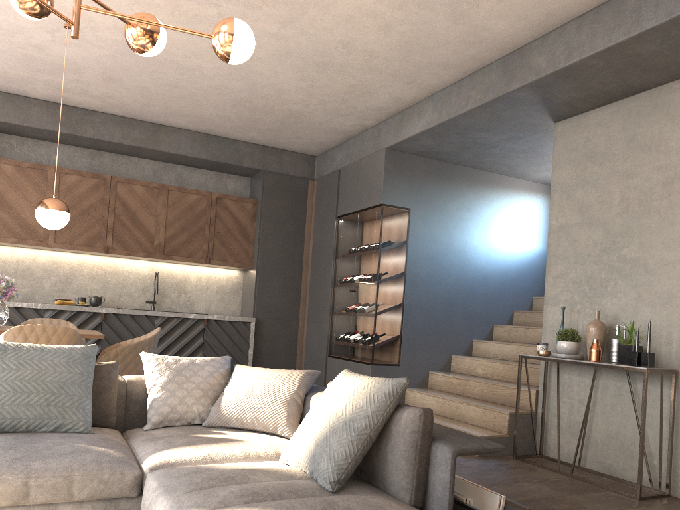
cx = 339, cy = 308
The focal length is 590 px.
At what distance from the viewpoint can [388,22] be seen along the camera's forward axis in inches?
159

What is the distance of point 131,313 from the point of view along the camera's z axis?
6.36 m

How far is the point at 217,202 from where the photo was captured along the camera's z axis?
23.1 ft

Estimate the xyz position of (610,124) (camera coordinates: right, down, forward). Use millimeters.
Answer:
(2032, -1383, 4403)

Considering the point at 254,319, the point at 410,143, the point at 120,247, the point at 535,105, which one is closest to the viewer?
the point at 535,105

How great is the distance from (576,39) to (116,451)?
12.0ft

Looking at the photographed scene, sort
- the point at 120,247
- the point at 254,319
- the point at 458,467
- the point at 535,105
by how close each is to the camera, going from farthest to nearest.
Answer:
the point at 254,319
the point at 120,247
the point at 535,105
the point at 458,467

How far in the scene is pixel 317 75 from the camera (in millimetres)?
4991

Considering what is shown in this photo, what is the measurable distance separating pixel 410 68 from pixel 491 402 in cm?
295

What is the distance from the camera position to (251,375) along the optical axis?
319 cm

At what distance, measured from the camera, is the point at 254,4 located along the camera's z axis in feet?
12.9

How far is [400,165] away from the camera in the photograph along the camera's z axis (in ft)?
19.7

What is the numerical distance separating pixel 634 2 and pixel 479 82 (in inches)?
53.8

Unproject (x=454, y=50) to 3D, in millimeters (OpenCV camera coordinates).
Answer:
(857, -1929, 4385)

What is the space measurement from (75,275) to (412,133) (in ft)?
13.3

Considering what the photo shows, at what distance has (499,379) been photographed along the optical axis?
222 inches

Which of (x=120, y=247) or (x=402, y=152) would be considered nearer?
(x=402, y=152)

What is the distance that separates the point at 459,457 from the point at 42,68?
16.2 feet

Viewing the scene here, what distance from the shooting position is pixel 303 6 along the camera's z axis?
12.8ft

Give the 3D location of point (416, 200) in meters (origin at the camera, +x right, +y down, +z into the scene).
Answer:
(0.80, -1.12, 6.09)

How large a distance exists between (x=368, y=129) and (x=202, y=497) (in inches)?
199

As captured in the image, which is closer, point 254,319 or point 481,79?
point 481,79

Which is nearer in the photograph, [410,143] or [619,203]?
[619,203]
